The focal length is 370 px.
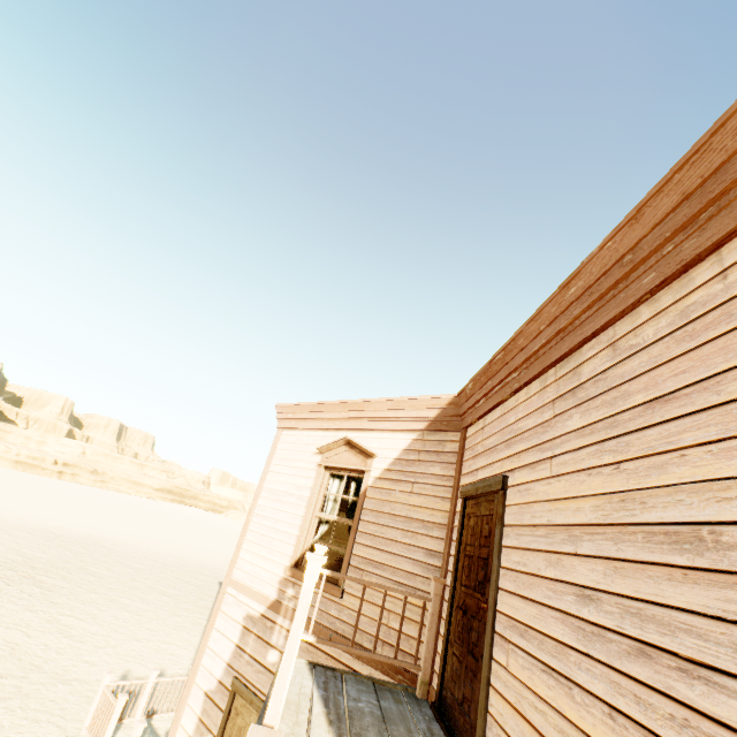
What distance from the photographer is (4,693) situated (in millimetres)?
8102

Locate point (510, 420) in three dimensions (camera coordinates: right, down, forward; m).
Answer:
(1.43, 0.53, 3.70)

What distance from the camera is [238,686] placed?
5.54 metres

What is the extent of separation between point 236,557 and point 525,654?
597 cm

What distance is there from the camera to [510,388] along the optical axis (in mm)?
3771

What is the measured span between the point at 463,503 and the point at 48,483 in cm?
8349

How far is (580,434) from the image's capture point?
249 cm

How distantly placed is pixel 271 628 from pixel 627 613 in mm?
5619

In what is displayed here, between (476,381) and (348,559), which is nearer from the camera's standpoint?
(476,381)

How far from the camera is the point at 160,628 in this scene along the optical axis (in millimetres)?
14039

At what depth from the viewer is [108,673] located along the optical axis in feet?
26.1

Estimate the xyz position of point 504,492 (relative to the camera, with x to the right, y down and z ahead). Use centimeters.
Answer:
(125, 113, 337)

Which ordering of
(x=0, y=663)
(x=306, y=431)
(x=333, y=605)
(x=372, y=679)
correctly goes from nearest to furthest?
(x=372, y=679)
(x=333, y=605)
(x=306, y=431)
(x=0, y=663)

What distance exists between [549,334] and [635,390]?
1.08 metres

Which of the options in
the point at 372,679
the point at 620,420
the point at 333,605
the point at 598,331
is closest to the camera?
the point at 620,420

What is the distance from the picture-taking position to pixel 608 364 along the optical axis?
7.87 feet

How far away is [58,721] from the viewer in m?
7.71

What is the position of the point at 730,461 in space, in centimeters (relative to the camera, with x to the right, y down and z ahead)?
(145, 37, 147)

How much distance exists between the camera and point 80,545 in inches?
944

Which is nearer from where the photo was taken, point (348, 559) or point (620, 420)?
point (620, 420)

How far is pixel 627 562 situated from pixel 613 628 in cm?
32

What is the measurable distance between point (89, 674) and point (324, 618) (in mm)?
9276

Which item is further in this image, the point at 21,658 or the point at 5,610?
the point at 5,610
